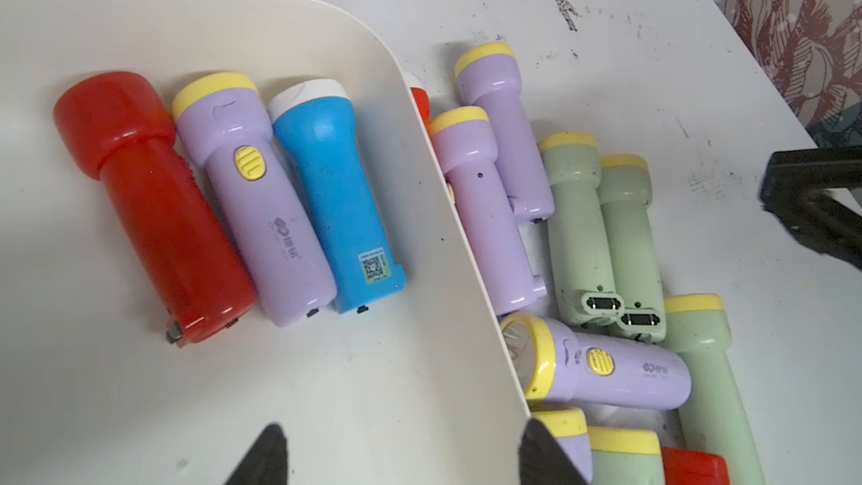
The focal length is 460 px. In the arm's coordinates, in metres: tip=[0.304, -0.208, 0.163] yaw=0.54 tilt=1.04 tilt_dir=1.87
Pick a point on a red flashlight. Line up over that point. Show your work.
Red flashlight: pixel (111, 115)
Going straight down, the gripper lands at: (283, 451)
Error right in the image ≈ -0.100 m
Error up in the image ≈ 0.123 m
Image right, in the arm's axes = (cos(yaw), sin(yaw)) = (cos(0.54), sin(0.54)) = (0.858, 0.514)
Image up, in the arm's axes = (-sin(yaw), cos(yaw)) = (-0.514, 0.858)
Move = error right × image right + error up × image up = -0.100 × (0.858, 0.514) + 0.123 × (-0.514, 0.858) = (-0.149, 0.054) m
New position = tip + move = (0.304, -0.208) + (-0.149, 0.054) = (0.155, -0.154) m
Length of the move = √((-0.149)² + 0.054²) = 0.158 m
Lined up already (within 0.02 m)? 0.158 ≥ 0.02, so no
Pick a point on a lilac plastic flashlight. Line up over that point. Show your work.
Lilac plastic flashlight: pixel (224, 127)
Going straight down, the gripper lands at: (283, 451)
Error right in the image ≈ -0.052 m
Error up in the image ≈ 0.129 m
Image right, in the arm's axes = (cos(yaw), sin(yaw)) = (cos(0.54), sin(0.54)) = (0.858, 0.514)
Image up, in the arm's axes = (-sin(yaw), cos(yaw)) = (-0.514, 0.858)
Move = error right × image right + error up × image up = -0.052 × (0.858, 0.514) + 0.129 × (-0.514, 0.858) = (-0.111, 0.084) m
New position = tip + move = (0.304, -0.208) + (-0.111, 0.084) = (0.193, -0.124) m
Length of the move = √((-0.111)² + 0.084²) = 0.139 m
Lined up already (within 0.02 m)? 0.139 ≥ 0.02, so no
